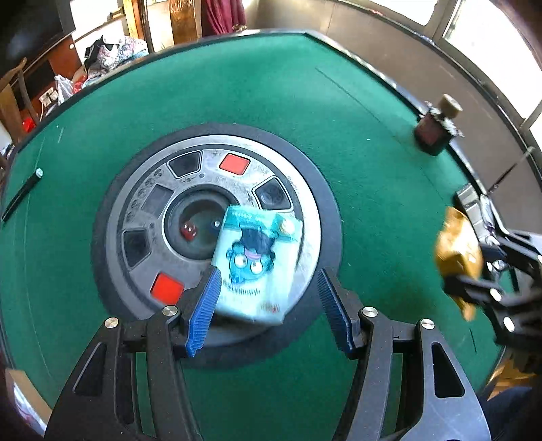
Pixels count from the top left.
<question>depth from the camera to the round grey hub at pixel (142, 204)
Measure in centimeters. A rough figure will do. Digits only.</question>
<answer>16</answer>
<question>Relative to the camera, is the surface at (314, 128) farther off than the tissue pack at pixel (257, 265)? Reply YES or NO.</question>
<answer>YES</answer>
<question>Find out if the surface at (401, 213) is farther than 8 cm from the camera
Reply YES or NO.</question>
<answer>YES</answer>
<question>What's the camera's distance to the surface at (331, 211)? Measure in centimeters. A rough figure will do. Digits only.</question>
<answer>17</answer>
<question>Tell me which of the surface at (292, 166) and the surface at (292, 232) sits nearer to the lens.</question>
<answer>surface at (292, 232)</answer>
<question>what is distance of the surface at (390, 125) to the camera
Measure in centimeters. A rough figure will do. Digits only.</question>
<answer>24</answer>
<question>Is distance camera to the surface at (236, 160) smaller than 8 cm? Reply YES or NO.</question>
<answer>NO</answer>
